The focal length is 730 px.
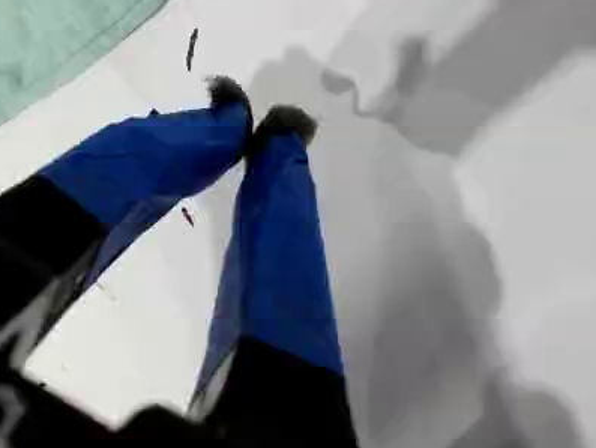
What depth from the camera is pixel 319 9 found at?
16.5cm

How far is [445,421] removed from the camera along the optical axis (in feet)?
0.557

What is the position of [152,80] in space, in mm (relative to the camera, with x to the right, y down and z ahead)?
(-39, -38, 193)

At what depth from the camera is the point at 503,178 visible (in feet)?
0.498

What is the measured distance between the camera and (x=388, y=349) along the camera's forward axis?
17.3 centimetres

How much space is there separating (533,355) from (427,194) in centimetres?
3.9

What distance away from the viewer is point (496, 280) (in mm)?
157

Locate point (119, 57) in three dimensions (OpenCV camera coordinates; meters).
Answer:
(-0.049, -0.046, 0.198)

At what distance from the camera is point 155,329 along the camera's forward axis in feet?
0.689

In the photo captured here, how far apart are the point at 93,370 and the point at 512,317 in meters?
0.131

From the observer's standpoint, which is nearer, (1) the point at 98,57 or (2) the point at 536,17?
(2) the point at 536,17

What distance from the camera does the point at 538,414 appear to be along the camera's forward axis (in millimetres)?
159

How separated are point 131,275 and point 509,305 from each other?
0.348 ft

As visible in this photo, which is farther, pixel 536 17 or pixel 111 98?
pixel 111 98

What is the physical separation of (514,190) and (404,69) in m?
0.034

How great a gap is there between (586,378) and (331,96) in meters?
0.078

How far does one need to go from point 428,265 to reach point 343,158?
0.030m

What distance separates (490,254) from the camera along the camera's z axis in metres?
0.157

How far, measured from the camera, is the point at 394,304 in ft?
0.558

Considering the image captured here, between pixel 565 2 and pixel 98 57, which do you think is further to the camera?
pixel 98 57

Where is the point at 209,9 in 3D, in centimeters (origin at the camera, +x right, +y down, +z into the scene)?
(-2.2, -5.3, 17.9)
